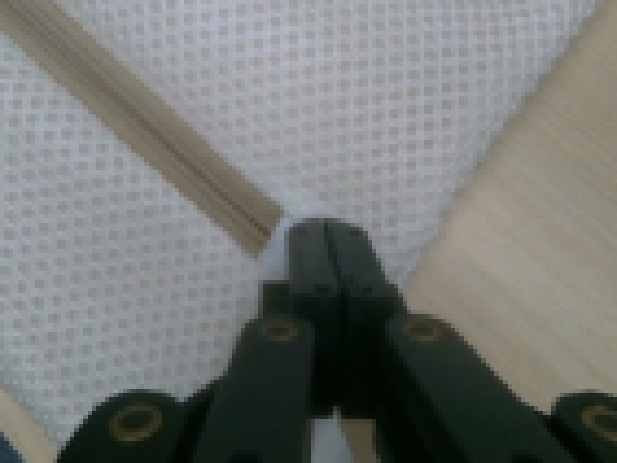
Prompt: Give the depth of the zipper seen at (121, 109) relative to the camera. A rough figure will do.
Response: 97 millimetres.

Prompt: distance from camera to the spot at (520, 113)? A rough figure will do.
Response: 115 millimetres.

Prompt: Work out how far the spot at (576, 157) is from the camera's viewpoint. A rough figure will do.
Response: 114 millimetres.

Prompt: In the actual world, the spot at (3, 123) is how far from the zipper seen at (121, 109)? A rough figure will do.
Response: 25 millimetres.

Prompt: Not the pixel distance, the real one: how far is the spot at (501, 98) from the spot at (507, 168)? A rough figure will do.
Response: 17 millimetres.

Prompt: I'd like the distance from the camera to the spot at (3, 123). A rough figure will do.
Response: 93 millimetres.

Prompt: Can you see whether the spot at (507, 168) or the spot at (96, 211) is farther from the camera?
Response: The spot at (507, 168).

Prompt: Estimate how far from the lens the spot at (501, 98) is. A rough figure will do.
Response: 109 millimetres.

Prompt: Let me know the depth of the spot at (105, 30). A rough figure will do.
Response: 99 millimetres.

